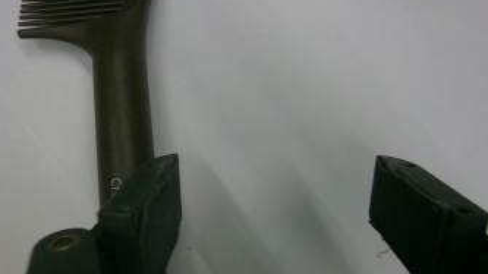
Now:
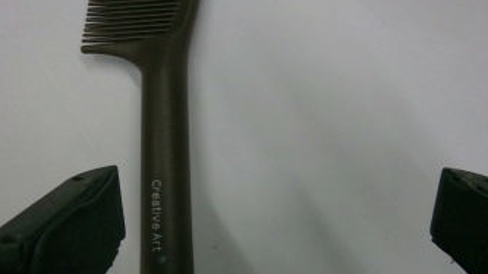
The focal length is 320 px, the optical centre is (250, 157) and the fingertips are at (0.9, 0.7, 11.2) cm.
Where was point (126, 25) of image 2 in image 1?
[70, 5]
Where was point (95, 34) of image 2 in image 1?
[34, 16]
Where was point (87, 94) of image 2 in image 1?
[30, 86]
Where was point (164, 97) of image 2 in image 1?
[119, 84]
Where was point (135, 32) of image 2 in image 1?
[81, 13]
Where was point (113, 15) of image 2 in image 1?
out of view
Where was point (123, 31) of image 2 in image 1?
[67, 11]
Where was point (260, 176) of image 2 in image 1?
[230, 168]
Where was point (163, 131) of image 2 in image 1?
[120, 122]
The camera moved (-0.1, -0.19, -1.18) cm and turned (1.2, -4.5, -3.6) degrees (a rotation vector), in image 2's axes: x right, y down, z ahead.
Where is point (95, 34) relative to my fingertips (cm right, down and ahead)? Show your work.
Same point in image 1: (34, 16)
Lens distortion: small
With the camera's turn undone = (34, 16) rotated by (-1.2, 4.5, 3.6) degrees = (79, 18)
Parallax in x = 79 - 95 = -16 px
Pixels from centre = 79 - 250 = -171 px
Depth = (focal length × move right - pixels from centre × move ahead) / parallax = (320 × (-0.1) - (-171) × (-1.18)) / (-16) = (-32 - 201.78) / (-16) = -233.78 / (-16) = 14.6 cm
Right of the camera = (x - centre x) × depth / focal length = (95 - 250) × 14.6 / 320 = -7.1 cm
Down from the camera = (y - centre y) × depth / focal length = (34 - 157) × 14.6 / 320 = -5.6 cm
Offset = (right, down, depth) - fingertips = (-7.1, -5.6, 14.6) - (0.9, 0.7, 11.2) = (-8.0, -6.3, 3.4) cm
Would closing now pinch that exact spot? no
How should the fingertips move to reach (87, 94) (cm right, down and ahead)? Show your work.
Same point in image 1: (30, 86)
Lens distortion: small
With the camera's turn undone = (30, 86) rotated by (-1.2, 4.5, 3.6) degrees = (70, 84)
Parallax in x = 70 - 87 = -17 px
Pixels from centre = 70 - 250 = -180 px
Depth = (focal length × move right - pixels from centre × move ahead) / parallax = (320 × (-0.1) - (-180) × (-1.18)) / (-17) = (-32 - 212.4) / (-17) = -244.4 / (-17) = 14.4 cm
Right of the camera = (x - centre x) × depth / focal length = (87 - 250) × 14.4 / 320 = -7.3 cm
Down from the camera = (y - centre y) × depth / focal length = (94 - 157) × 14.4 / 320 = -2.8 cm
Offset = (right, down, depth) - fingertips = (-7.3, -2.8, 14.4) - (0.9, 0.7, 11.2) = (-8.2, -3.5, 3.2) cm
Would closing now pinch that exact spot? no
